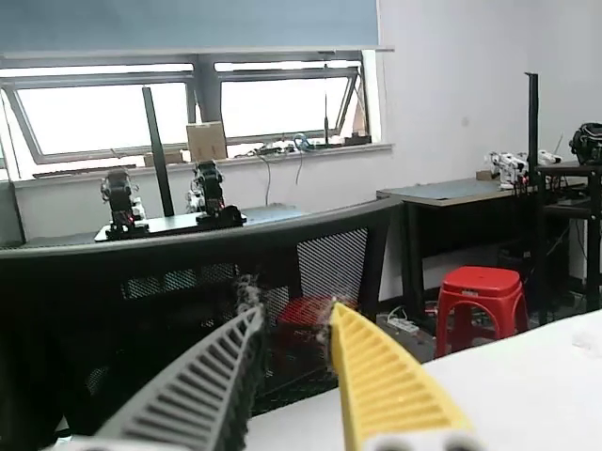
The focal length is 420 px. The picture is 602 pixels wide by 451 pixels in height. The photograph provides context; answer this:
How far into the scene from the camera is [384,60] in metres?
2.095

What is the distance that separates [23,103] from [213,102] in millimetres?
739

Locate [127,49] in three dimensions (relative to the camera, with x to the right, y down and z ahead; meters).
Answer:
(-0.691, -0.707, 1.692)

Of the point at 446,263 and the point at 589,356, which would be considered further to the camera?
the point at 446,263

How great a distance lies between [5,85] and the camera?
162.6cm

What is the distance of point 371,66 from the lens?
2.110 metres

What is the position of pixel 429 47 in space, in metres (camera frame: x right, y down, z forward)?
(0.650, -0.917, 2.171)

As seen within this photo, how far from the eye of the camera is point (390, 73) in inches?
83.23

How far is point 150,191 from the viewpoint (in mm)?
1785

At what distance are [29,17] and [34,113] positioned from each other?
35.2 cm

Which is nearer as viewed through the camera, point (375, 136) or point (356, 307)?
point (356, 307)

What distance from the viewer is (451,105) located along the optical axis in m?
2.246

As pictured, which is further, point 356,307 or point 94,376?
point 356,307

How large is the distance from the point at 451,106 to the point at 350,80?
56.6 cm

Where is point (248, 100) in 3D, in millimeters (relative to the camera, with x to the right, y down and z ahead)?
(-249, -599, 1999)

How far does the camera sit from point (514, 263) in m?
2.119

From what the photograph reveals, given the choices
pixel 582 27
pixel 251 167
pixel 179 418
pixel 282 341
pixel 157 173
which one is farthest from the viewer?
pixel 582 27

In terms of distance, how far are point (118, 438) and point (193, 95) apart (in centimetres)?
197.0

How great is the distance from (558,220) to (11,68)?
2.348 m

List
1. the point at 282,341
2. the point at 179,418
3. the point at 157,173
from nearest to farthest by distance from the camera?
the point at 179,418 < the point at 282,341 < the point at 157,173

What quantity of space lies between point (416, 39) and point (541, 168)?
88.8cm

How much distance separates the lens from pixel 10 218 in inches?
64.62

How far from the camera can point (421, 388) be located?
90 millimetres
